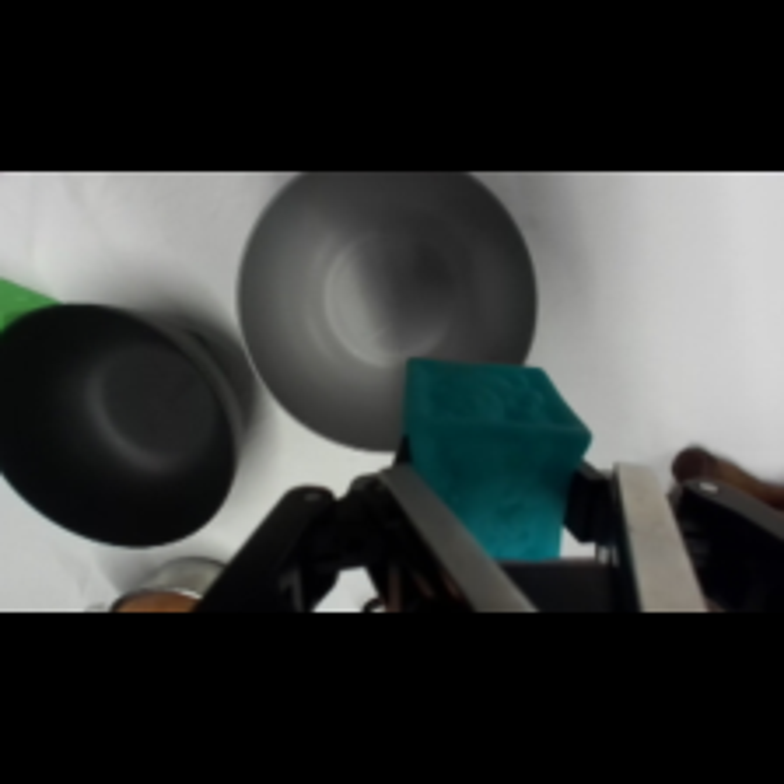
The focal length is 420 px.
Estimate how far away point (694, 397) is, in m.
0.31
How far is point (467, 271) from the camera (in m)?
0.29
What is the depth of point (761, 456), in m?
0.32
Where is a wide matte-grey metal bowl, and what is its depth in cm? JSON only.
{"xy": [348, 278], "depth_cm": 30.0}
